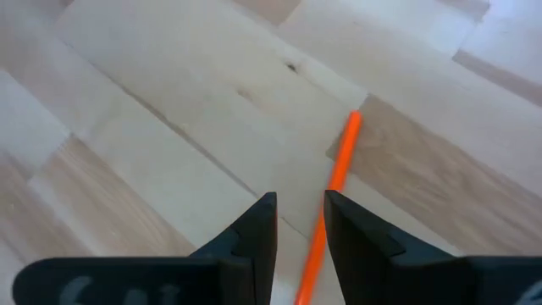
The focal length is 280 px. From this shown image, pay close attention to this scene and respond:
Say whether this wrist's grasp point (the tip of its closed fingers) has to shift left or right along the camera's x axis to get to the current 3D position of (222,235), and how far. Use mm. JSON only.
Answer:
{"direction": "left", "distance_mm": 23}

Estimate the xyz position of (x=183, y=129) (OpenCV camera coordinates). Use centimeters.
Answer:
(-5.9, -1.7, 17.9)

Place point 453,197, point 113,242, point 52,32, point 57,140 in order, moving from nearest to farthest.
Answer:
point 453,197 → point 113,242 → point 57,140 → point 52,32

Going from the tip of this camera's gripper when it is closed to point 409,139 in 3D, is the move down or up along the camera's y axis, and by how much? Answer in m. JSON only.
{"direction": "up", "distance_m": 0.028}

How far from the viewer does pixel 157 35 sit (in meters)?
0.200

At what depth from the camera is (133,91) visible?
191 millimetres

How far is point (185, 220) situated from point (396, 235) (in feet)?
0.427

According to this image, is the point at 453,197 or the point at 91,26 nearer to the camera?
the point at 453,197

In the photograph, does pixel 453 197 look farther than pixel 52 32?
No

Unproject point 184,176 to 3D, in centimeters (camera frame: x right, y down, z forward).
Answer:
(-5.6, 1.3, 17.1)

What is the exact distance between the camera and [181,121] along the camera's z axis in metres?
0.180

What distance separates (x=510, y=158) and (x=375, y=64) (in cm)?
9.0

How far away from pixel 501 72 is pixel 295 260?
0.161 m

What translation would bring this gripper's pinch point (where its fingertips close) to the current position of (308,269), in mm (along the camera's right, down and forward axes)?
(9, 43, 38)

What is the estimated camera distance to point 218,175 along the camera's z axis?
16.8cm

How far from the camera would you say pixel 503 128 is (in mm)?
151

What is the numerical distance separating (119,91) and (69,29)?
0.078m

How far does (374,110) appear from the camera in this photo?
163mm

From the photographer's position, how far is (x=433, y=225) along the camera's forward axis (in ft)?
0.475

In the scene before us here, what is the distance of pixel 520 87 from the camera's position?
15.4cm

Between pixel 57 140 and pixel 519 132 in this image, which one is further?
pixel 57 140

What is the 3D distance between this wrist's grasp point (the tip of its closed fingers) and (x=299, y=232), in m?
0.051

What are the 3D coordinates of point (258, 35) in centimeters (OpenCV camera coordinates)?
(-1.0, -8.2, 18.7)

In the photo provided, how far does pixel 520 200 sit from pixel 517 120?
0.145 ft

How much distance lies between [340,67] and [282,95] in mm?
41

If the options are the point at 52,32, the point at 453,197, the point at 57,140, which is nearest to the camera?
the point at 453,197

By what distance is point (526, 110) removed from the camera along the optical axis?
0.151 meters
